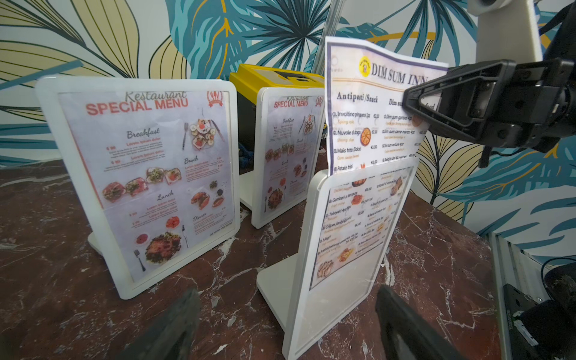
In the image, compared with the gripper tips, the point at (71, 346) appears lower.
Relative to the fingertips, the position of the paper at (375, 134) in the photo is higher.
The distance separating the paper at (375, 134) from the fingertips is 135 mm.
